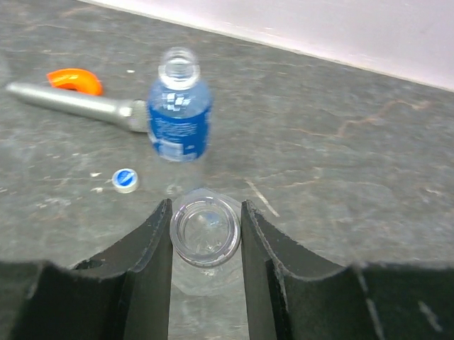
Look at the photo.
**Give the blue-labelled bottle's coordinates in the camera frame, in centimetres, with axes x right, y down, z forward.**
[-2.6, -6.1, 26.3]

